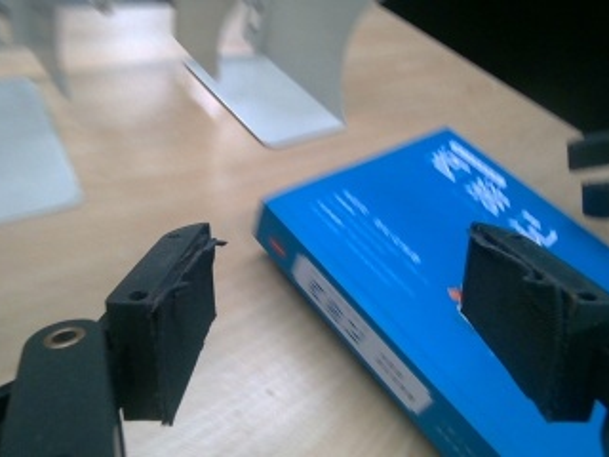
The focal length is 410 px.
I want to know how far pixel (501, 42) is from the camera. Answer in a sentence.
Looking through the camera, pixel (501, 42) is about 92.5 cm away.
What's the camera's distance to pixel (566, 383)? Answer in a sentence.
Pixel (566, 383) has a depth from the camera of 7.0 cm.
Would you say pixel (227, 337) is behind pixel (520, 261), depth-wise, from the camera's view? Write 1 for yes and 0 for no.
1
Which one is closer up, pixel (412, 73) or pixel (31, 181)? Answer in a sentence.
Pixel (412, 73) and pixel (31, 181) differ in depth, and the closer of them is pixel (31, 181).
